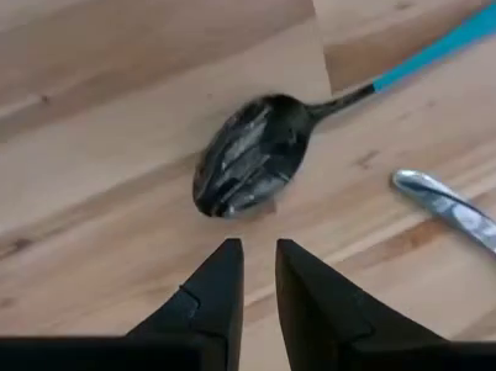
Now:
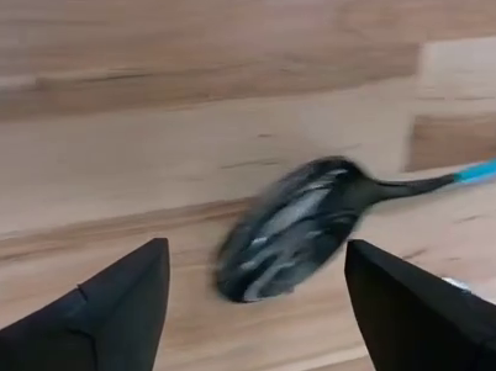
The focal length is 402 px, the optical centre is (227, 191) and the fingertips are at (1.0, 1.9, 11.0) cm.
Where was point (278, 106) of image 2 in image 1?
[213, 70]
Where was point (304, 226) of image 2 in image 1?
[252, 153]
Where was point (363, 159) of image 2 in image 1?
[291, 91]
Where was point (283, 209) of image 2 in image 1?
[231, 147]
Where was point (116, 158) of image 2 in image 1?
[112, 137]
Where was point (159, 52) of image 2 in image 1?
[119, 53]
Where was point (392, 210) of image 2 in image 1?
[334, 125]
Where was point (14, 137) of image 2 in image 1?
[36, 141]
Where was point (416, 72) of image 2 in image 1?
[313, 14]
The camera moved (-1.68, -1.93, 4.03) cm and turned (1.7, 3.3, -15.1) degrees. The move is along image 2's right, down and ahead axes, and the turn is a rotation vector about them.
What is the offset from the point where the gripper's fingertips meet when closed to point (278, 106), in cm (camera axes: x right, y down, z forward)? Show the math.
Same point in image 1: (213, 70)
Lens distortion: small
With the camera's turn undone = (213, 70) rotated by (-1.7, -3.3, 15.1) degrees = (221, 80)
Shift in x = 221 − 278 = -57 px
Pixels from centre = 221 − 227 = -6 px
Depth = (focal length × move right − pixels from centre × move ahead) ÷ shift = (402 × (-1.68) − (-6) × 4.03) ÷ (-57) = (-675.36 − (-24.18)) ÷ (-57) = -651.18 ÷ (-57) = 11.4 cm
Right of the camera = (x − centre x) × depth ÷ focal length = (278 − 227) × 11.4 ÷ 402 = 1.4 cm
Down from the camera = (y − centre y) × depth ÷ focal length = (106 − 191) × 11.4 ÷ 402 = -2.4 cm
From the fingertips = (right, down, depth) − fingertips = (1.4, -2.4, 11.4) − (1.0, 1.9, 11.0) = (0.4, -4.3, 0.4) cm
Would the fingertips close on that exact spot? no
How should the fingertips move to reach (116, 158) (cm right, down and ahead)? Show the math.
Same point in image 1: (112, 137)
Lens distortion: small
With the camera's turn undone = (112, 137) rotated by (-1.7, -3.3, 15.1) degrees = (104, 117)
Shift in y = 117 − 158 = -41 px
Pixels from centre = 117 − 191 = -74 px
Depth = (focal length × move down − pixels from centre × move ahead) ÷ shift = (402 × (-1.93) − (-74) × 4.03) ÷ (-41) = (-775.86 − (-298.22)) ÷ (-41) = -477.64 ÷ (-41) = 11.6 cm
Right of the camera = (x − centre x) × depth ÷ focal length = (116 − 227) × 11.6 ÷ 402 = -3.2 cm
Down from the camera = (y − centre y) × depth ÷ focal length = (158 − 191) × 11.6 ÷ 402 = -1.0 cm
From the fingertips = (right, down, depth) − fingertips = (-3.2, -1.0, 11.6) − (1.0, 1.9, 11.0) = (-4.2, -2.9, 0.6) cm
Would the fingertips close on that exact spot? no
